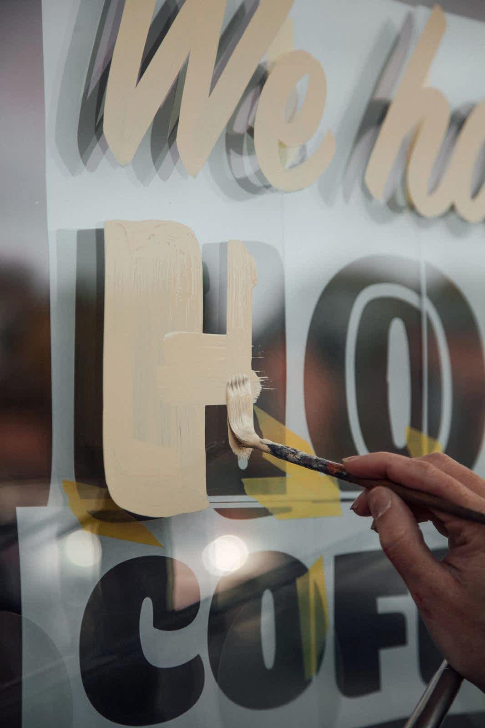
- Give the depth of the brush bristle near <240, 417> relative to the camera. [cm] Format: JSON
- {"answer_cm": 42.7}
- what is distance of the surface at <22, 397> to the camera
[cm] Format: JSON
- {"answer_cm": 39.6}
- Say the depth of the surface at <349, 203>. [cm] Format: JSON
- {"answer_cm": 45.6}
- Give the depth of the surface at <395, 605> relative to the camera. [cm] Format: JSON
- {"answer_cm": 46.5}
- For this image, determine the depth of the surface at <164, 332>. [cm] Format: JSON
- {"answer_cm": 41.6}
- Estimate the real-world distance between the surface at <164, 332> and the brush bristle near <240, 417>. [cm] Format: JSON
- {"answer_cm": 6.4}
- Measure how far the surface at <22, 397> and the surface at <395, 605> are from each other. [cm] Format: JSON
- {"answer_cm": 25.5}
